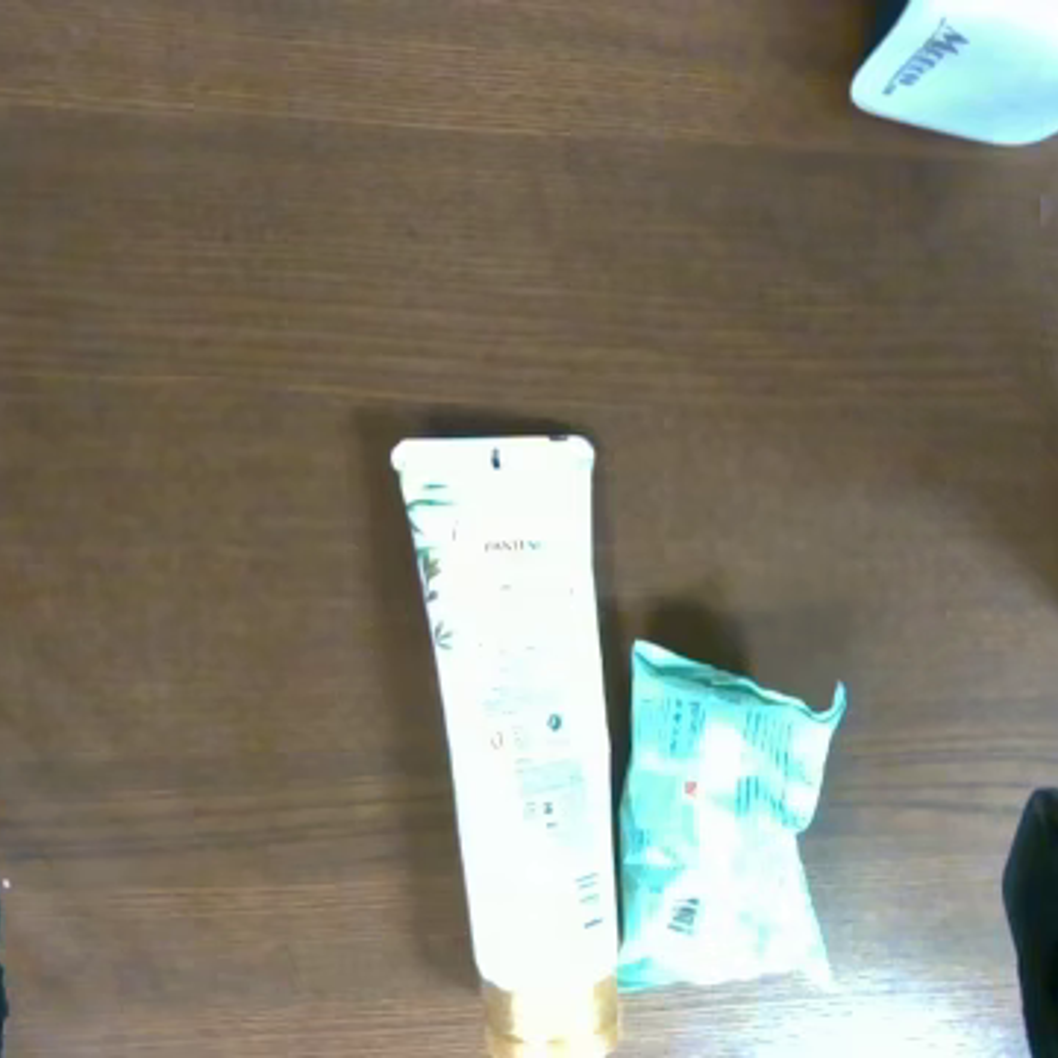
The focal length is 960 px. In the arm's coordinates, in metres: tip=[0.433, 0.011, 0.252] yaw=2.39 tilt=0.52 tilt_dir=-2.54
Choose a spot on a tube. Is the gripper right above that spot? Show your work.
Tube: pixel (498, 489)
Where the gripper would land: (387, 657)
Offset right in the picture ≈ 0.037 m
Offset up in the picture ≈ 0.062 m
Picture right, in the arm's axes = (cos(yaw), sin(yaw)) = (cos(2.39), sin(2.39)) = (-0.731, 0.683)
Picture up, in the arm's axes = (-sin(yaw), cos(yaw)) = (-0.683, -0.731)
Move = offset right × picture right + offset up × picture up = 0.037 × (-0.731, 0.683) + 0.062 × (-0.683, -0.731) = (-0.069, -0.020) m
New position = tip + move = (0.433, 0.011) + (-0.069, -0.020) = (0.364, -0.009) m
Length of the move = √((-0.069)² + (-0.020)²) = 0.072 m
Lined up (within 0.02 m)? 0.072 ≥ 0.02, so no
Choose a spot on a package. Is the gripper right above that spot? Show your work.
Package: pixel (727, 736)
Where the gripper would land: (387, 657)
Offset right in the picture ≈ 0.115 m
Offset up in the picture ≈ -0.024 m
Picture right, in the arm's axes = (cos(yaw), sin(yaw)) = (cos(2.39), sin(2.39)) = (-0.731, 0.683)
Picture up, in the arm's axes = (-sin(yaw), cos(yaw)) = (-0.683, -0.731)
Move = offset right × picture right + offset up × picture up = 0.115 × (-0.731, 0.683) + (-0.024) × (-0.683, -0.731) = (-0.068, 0.096) m
New position = tip + move = (0.433, 0.011) + (-0.068, 0.096) = (0.365, 0.107) m
Length of the move = √((-0.068)² + 0.096²) = 0.118 m
Lined up (within 0.02 m)? 0.118 ≥ 0.02, so no
